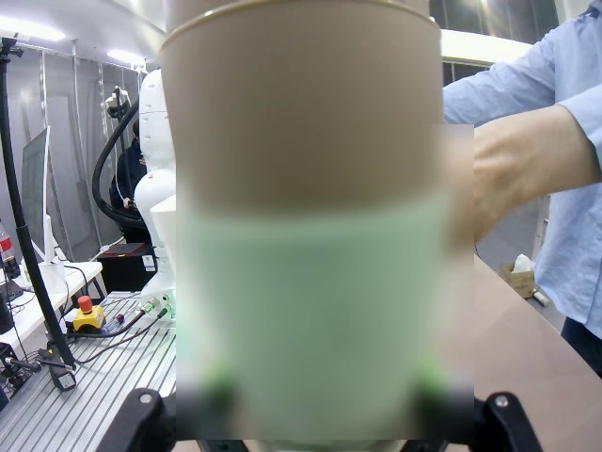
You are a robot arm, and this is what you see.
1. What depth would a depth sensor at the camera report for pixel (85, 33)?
276.0 cm.
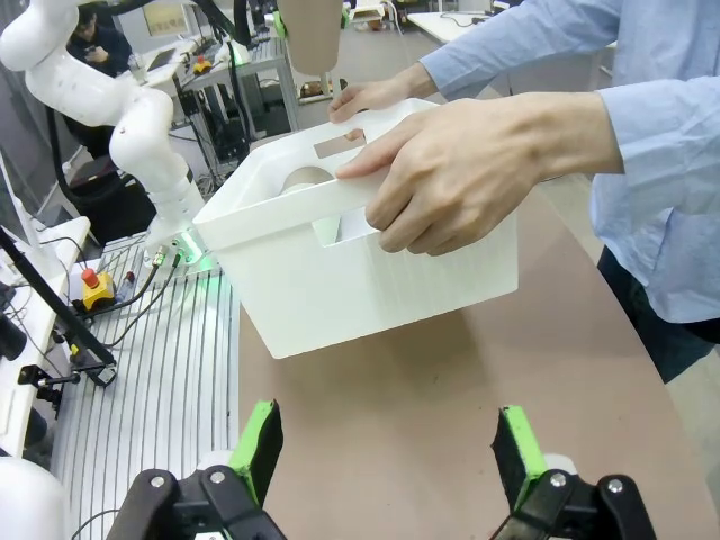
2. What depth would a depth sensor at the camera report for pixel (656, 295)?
50.7 cm.
